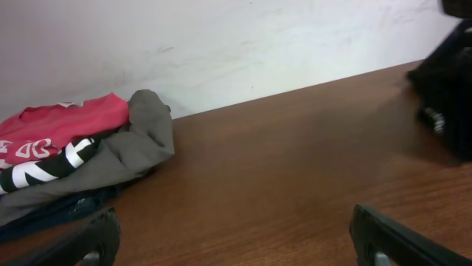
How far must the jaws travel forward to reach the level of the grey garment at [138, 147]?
Roughly 26.3 cm.
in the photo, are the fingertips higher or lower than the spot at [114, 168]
Lower.
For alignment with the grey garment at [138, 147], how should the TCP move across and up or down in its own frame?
15.8 cm left, 11.6 cm down.
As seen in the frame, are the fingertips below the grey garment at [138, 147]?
Yes.
